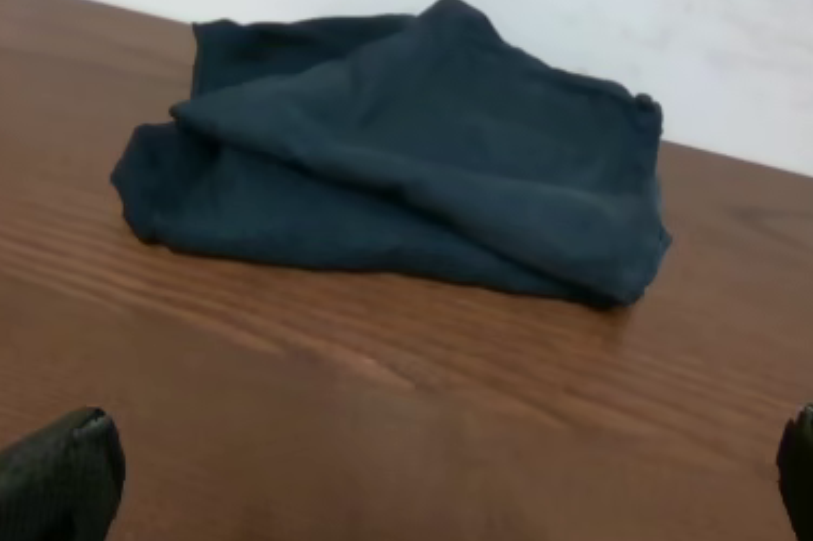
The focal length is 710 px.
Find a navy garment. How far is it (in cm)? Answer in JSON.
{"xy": [366, 172], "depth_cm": 37.0}
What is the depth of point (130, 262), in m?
0.359
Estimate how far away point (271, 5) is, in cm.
60.1
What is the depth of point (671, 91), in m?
0.585
